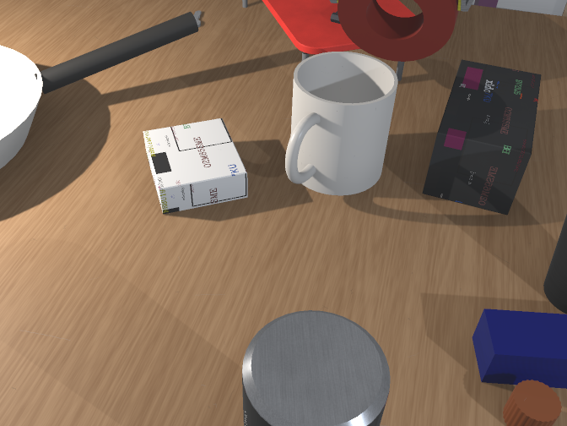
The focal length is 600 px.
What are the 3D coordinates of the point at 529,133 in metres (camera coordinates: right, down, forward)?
(0.201, -0.065, 0.495)

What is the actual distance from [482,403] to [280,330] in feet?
0.603

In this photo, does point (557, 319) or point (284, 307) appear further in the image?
point (284, 307)

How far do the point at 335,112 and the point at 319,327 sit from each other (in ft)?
0.779

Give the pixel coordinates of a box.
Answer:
[484, 137]

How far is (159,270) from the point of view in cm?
46.2

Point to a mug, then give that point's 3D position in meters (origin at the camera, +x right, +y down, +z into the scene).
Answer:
[339,128], at (0.045, -0.068, 0.484)

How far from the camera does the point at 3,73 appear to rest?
62.6cm

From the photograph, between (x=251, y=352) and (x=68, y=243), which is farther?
(x=68, y=243)

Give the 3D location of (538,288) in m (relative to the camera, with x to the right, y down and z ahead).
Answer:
(0.195, 0.058, 0.461)

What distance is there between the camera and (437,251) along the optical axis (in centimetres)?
48.6

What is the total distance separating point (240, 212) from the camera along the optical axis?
0.513 meters

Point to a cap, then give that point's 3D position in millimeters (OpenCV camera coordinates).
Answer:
(531, 405), at (149, 115, 363)

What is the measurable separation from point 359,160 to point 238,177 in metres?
0.104

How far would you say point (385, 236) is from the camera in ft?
1.631

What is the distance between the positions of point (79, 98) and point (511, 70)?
1.443 ft

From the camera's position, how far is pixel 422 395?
391 millimetres

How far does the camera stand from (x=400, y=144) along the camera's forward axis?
0.591 meters

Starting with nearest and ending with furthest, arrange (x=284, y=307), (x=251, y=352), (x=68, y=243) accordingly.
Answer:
(x=251, y=352) < (x=284, y=307) < (x=68, y=243)

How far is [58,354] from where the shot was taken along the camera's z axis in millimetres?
404
